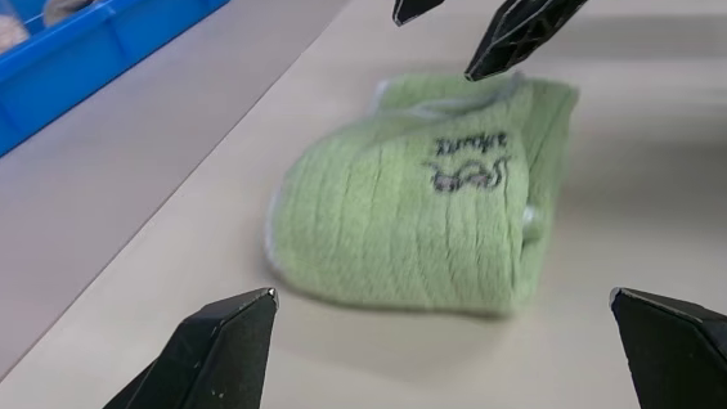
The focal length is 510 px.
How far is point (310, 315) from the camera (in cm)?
25.1
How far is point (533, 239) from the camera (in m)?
0.237
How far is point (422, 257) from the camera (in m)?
0.219
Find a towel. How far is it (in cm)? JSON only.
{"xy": [417, 209], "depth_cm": 22.4}
